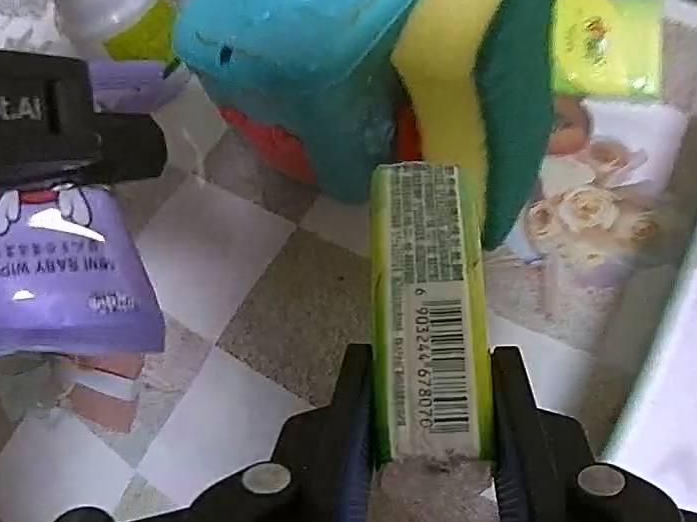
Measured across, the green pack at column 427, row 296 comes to 0.020m.
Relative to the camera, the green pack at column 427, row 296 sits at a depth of 0.110m.
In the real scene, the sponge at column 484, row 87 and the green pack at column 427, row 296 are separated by 0.077m, point to point.
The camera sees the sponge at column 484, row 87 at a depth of 0.168m.
